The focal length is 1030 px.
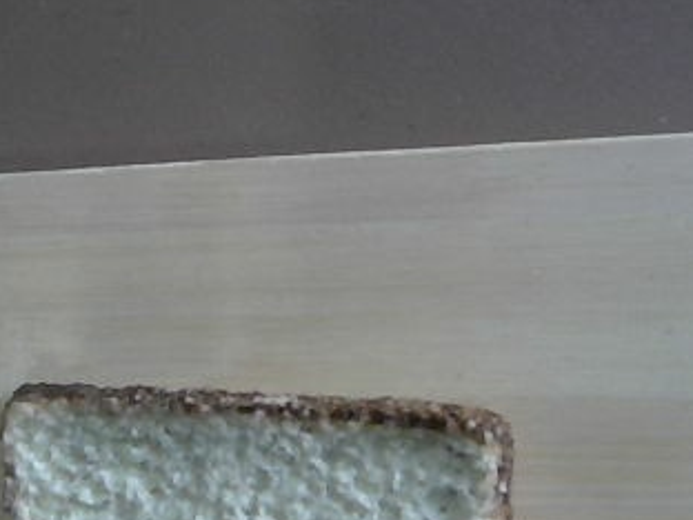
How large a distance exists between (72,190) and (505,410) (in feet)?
0.368

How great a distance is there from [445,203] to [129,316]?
0.077 m

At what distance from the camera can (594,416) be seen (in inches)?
8.50

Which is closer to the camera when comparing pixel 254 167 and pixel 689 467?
pixel 689 467

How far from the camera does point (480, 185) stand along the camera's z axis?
22.5 cm

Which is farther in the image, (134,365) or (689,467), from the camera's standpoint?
(134,365)

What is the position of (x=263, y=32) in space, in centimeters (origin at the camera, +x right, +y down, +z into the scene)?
(-2.0, -5.5, 24.6)

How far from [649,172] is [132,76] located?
0.407ft

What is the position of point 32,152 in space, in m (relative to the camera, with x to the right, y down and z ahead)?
(-0.079, -0.027, 0.254)

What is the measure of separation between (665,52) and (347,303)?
90 mm

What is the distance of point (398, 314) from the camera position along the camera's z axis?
0.738ft

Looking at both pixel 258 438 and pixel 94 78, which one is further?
pixel 94 78

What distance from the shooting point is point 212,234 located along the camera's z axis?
0.234 meters

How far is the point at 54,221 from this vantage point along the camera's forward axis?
241 mm

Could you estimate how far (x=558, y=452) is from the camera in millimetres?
216

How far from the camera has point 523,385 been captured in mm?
219

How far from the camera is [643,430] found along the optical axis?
0.214 m

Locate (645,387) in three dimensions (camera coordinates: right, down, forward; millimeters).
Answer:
(61, 26, 215)

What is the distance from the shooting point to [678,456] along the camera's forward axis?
8.36 inches

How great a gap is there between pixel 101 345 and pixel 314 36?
0.088 m
